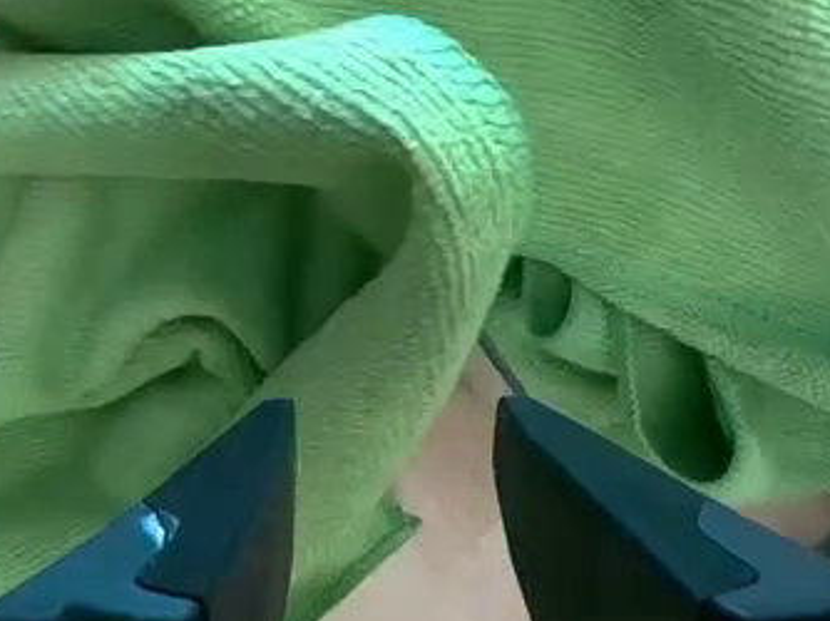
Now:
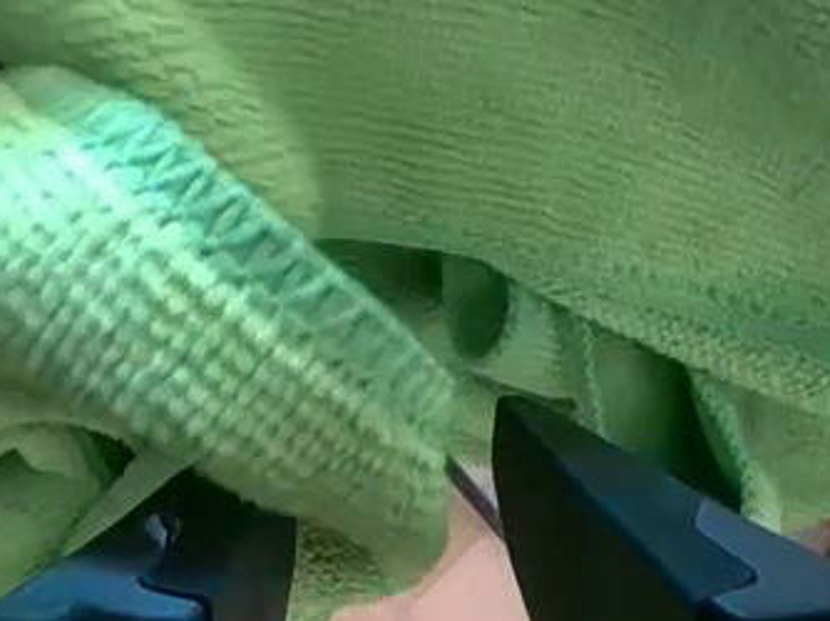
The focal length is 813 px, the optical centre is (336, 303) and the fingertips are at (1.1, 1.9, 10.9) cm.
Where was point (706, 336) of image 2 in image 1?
[716, 331]
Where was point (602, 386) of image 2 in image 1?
[637, 364]
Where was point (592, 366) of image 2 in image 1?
[630, 349]
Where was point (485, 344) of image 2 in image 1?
[552, 327]
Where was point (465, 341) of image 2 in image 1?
[537, 324]
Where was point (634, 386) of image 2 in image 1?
[661, 366]
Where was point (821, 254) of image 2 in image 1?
[797, 275]
